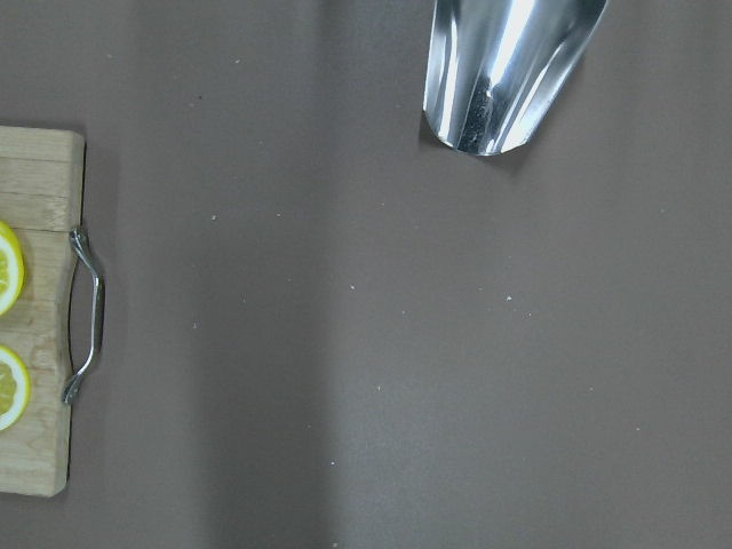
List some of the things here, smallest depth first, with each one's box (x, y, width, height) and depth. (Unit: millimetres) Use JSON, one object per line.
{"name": "shiny metal scoop", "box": [423, 0, 185, 156], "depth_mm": 321}
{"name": "yellow lemon slice", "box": [0, 221, 24, 94], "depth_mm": 324}
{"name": "wooden cutting board", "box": [0, 127, 85, 369], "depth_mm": 338}
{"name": "yellow lemon slice", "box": [0, 345, 31, 86], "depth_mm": 339}

